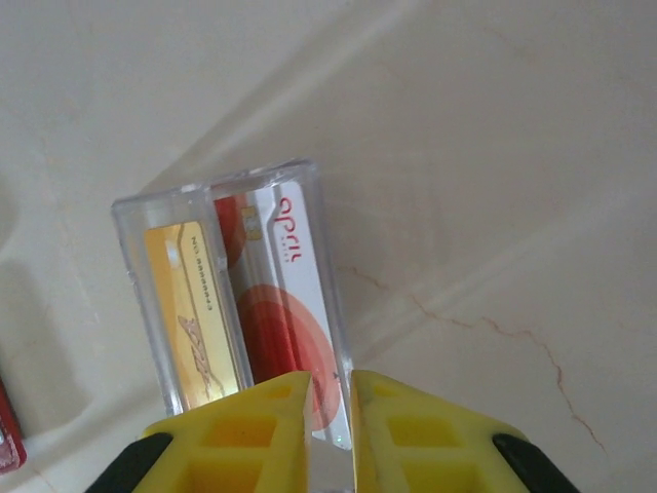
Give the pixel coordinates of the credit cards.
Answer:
(278, 309)

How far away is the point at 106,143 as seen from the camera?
168 millimetres

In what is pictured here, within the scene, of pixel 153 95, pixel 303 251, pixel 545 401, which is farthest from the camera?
pixel 545 401

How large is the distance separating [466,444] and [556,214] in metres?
0.15

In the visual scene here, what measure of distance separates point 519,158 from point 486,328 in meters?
0.08

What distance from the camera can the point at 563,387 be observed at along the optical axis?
0.19m

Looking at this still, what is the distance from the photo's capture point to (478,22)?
16.4 centimetres

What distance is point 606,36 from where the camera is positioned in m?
0.17

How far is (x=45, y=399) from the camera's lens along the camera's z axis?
18.1 centimetres

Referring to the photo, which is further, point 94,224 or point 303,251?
point 94,224

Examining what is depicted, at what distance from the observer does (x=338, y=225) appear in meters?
0.17

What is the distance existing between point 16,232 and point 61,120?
5.2cm

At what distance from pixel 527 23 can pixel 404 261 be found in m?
0.11

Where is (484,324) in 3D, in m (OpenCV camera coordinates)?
(0.071, 0.035, 0.181)

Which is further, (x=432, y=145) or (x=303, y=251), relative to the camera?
(x=432, y=145)

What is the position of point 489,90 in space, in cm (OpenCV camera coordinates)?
(6.8, -6.5, 16.8)

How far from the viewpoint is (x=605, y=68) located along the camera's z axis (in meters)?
0.17

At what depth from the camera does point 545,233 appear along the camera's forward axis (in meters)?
0.18

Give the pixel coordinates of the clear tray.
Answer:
[127, 221]
